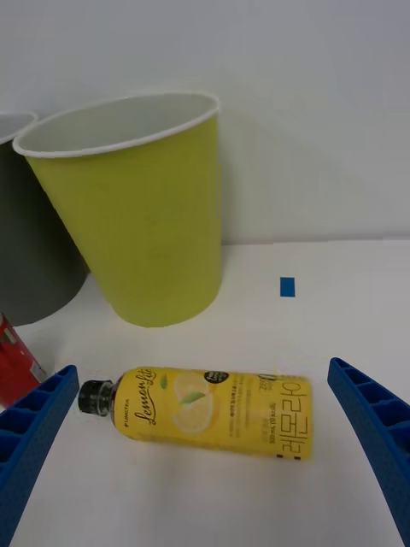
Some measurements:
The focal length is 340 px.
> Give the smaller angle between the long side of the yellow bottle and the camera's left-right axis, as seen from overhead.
Around 9°.
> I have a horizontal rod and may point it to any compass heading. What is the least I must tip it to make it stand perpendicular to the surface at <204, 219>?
Around 6°.
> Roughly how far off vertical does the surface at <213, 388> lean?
Around 89°.
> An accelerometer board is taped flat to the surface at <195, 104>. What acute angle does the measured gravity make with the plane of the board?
Around 22°.
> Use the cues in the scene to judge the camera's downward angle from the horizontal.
Around 39°.
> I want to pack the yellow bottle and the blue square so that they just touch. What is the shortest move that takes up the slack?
Around 165 mm.
